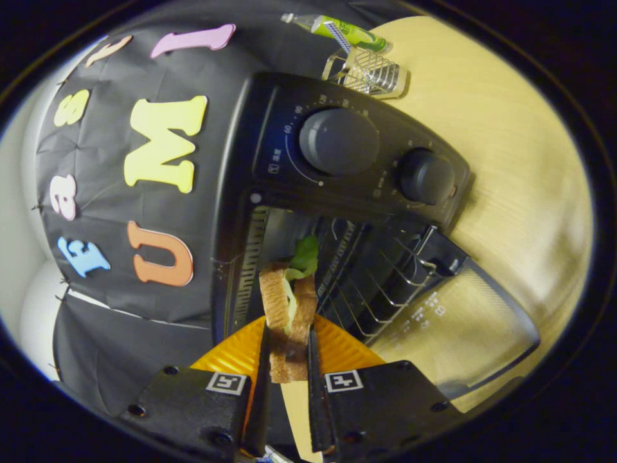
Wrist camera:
How far is point x=166, y=304 from me, looking through this camera? Answer in a sentence. -> The depth of point x=166, y=304 is 0.680 m.
Along the viewing direction, how far away is point x=457, y=215? Answer in a sentence. -> The z-distance from the camera to point x=457, y=215 is 0.151 m.
How far does point x=428, y=107 lie from the point of view of this shot? Answer in a sentence. -> From the lens, point x=428, y=107 is about 0.170 m away.
Which is at less depth: point x=436, y=217 or point x=162, y=310? Answer in a sentence. -> For point x=436, y=217 versus point x=162, y=310, closer to the camera is point x=436, y=217.
